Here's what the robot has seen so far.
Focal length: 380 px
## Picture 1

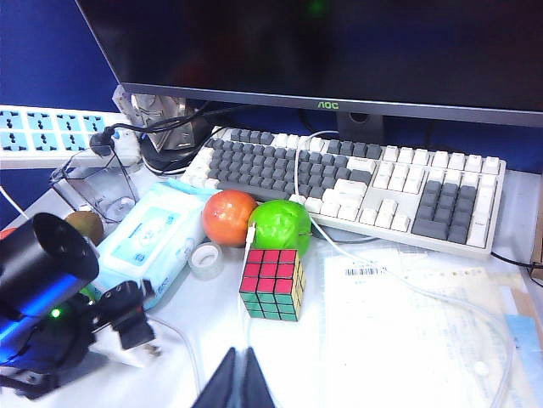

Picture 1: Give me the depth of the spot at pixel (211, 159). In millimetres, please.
619 mm

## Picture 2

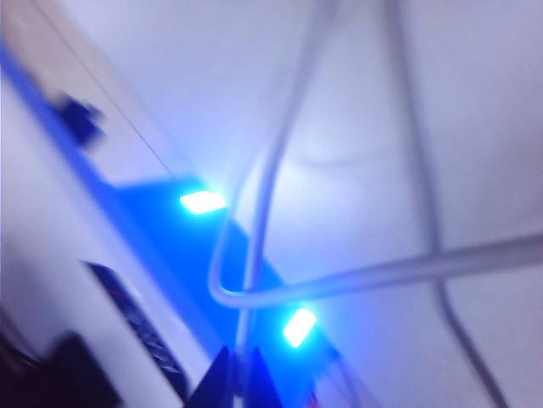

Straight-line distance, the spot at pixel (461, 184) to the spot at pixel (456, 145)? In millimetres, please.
18 mm

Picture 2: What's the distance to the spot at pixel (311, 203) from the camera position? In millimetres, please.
221 mm

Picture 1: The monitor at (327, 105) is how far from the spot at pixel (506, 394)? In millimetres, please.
321 mm

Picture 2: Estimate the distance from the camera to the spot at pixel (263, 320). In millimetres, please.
235 mm

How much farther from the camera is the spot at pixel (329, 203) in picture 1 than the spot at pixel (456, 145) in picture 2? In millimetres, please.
332 mm

